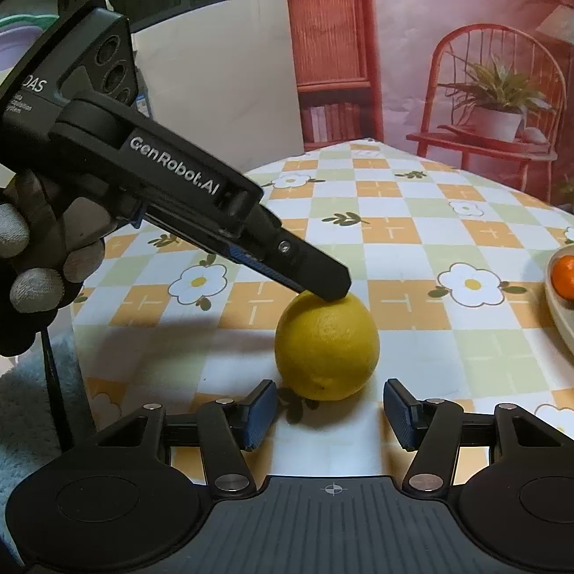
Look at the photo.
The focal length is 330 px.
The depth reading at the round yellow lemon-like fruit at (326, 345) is thirteen centimetres.
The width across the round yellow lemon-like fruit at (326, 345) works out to four centimetres.
